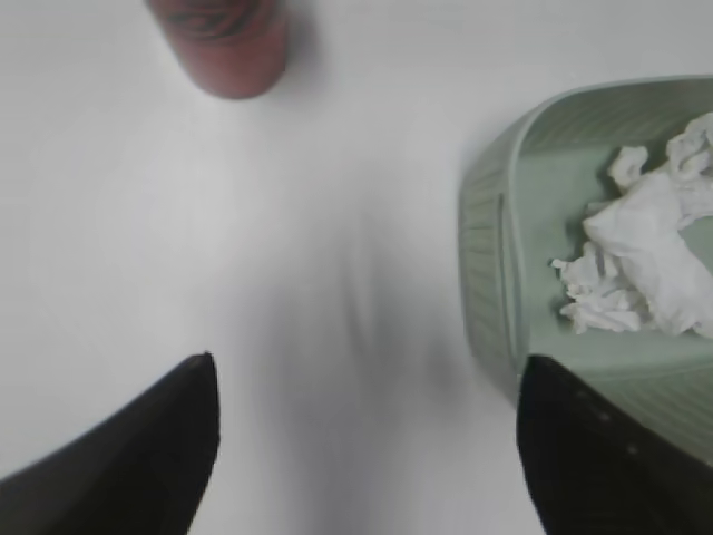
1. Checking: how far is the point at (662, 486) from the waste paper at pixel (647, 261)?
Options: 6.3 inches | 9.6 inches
9.6 inches
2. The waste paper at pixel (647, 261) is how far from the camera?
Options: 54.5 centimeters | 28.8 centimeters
28.8 centimeters
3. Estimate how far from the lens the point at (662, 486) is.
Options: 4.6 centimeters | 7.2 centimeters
7.2 centimeters
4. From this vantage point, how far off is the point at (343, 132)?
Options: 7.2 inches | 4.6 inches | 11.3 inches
11.3 inches
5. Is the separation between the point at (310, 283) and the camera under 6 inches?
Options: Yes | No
No
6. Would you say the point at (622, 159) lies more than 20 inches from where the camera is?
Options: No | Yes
No
